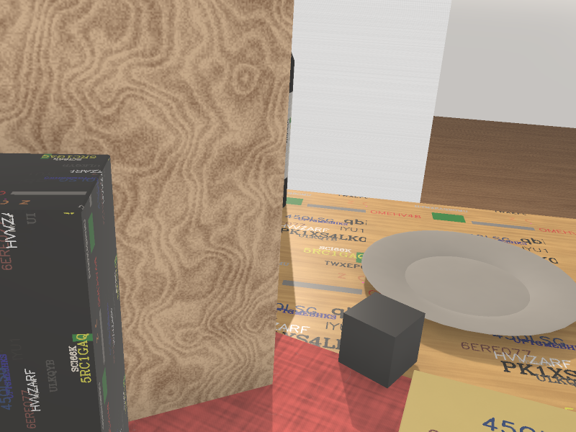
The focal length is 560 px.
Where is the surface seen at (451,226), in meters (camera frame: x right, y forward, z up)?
(0.207, 0.709, -0.013)

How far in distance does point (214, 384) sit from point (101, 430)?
0.156 meters

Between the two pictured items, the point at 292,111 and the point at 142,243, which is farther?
the point at 292,111

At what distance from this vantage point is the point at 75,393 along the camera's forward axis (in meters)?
0.226

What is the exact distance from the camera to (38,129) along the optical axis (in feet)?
0.910

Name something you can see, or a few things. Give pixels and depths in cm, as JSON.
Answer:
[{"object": "cube", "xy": [381, 338], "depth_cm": 40.3}, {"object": "plate", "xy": [472, 282], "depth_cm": 56.6}]

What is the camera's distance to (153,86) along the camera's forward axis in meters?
0.293

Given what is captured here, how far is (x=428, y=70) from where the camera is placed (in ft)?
5.742

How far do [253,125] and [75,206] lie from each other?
14.6cm

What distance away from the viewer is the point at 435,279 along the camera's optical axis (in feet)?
1.865

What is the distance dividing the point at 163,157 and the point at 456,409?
0.212 meters

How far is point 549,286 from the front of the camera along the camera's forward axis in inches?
21.76

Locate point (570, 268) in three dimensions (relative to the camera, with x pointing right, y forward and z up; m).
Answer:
(0.311, 0.616, -0.058)

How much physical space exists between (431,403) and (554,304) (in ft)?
0.894

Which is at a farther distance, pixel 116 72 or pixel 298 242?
pixel 298 242

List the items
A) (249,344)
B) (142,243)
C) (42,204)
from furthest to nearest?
(249,344), (142,243), (42,204)

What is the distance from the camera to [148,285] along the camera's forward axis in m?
0.335

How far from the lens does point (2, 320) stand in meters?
0.209
